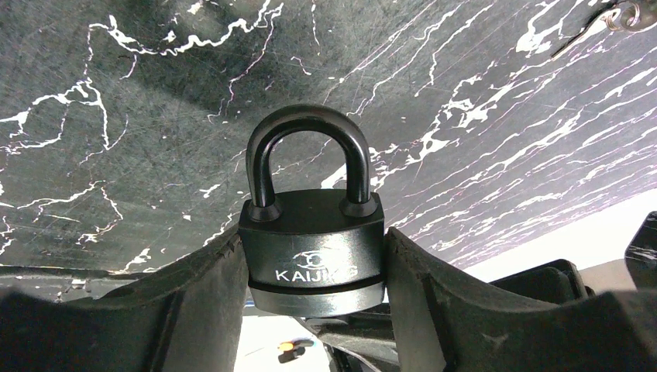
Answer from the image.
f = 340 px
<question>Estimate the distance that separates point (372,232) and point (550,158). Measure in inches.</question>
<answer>10.6 in</answer>
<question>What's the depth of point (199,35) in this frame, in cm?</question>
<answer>12.2 cm</answer>
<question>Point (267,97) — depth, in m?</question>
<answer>0.155 m</answer>
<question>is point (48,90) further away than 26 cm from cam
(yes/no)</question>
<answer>no</answer>
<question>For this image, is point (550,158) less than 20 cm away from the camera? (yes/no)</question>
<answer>no</answer>
